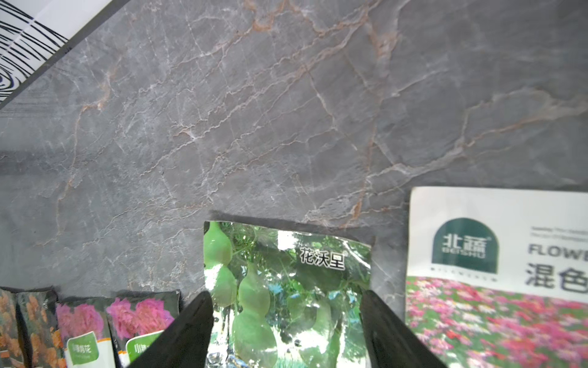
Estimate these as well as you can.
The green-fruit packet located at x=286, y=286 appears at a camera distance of 0.136 metres.
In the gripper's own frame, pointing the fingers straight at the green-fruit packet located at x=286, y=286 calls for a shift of 0.002 metres to the left and 0.030 metres down.
